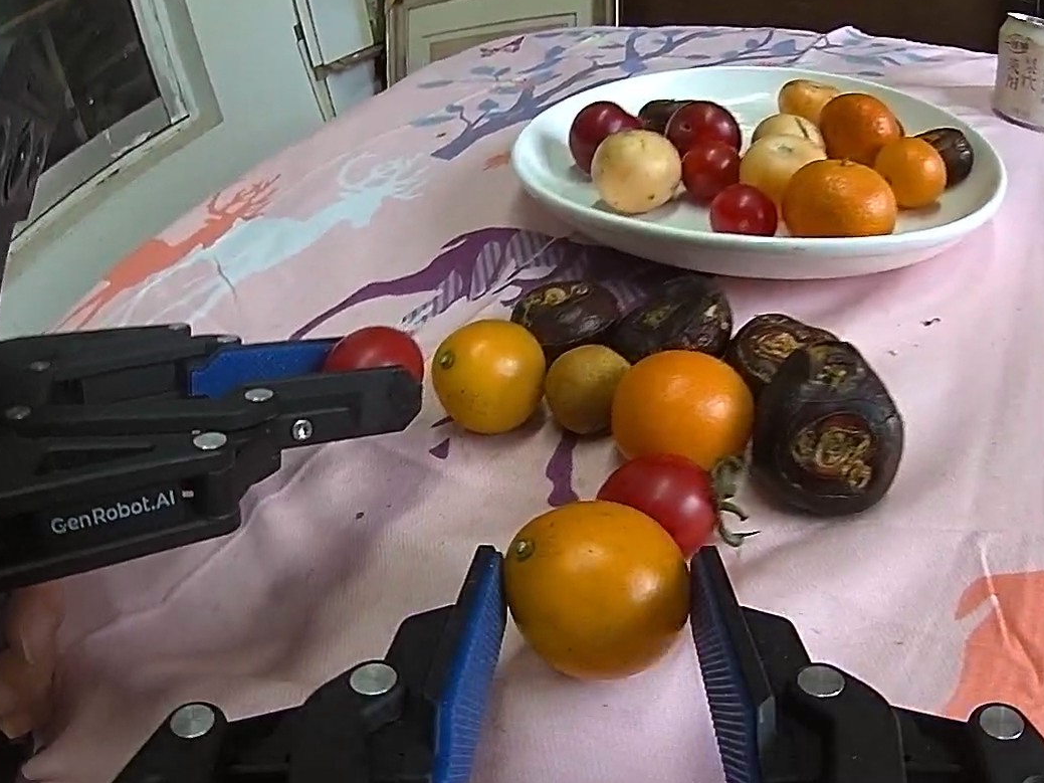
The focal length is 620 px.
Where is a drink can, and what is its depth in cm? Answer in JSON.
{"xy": [1034, 51], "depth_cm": 32.8}
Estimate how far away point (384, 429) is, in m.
0.16
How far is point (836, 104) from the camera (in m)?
0.28
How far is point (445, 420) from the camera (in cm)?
21.3
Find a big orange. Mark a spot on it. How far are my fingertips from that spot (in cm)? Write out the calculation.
Where the fingertips would meet: at (605, 578), depth ≈ 12.9 cm
Big orange: at (593, 577), depth ≈ 10.5 cm
Forward = object depth - fingertip depth = 10.5 - 12.9 = -2.4 cm
Right of the fingertips ≈ -0.2 cm
Down from the fingertips ≈ -0.7 cm
Straight-line distance = sqrt(forward^2 + right^2 + down^2) = sqrt((-2.4)^2 + (-0.2)^2 + (-0.7)^2) = 2.5 cm
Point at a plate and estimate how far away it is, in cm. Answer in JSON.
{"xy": [676, 237], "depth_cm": 21.3}
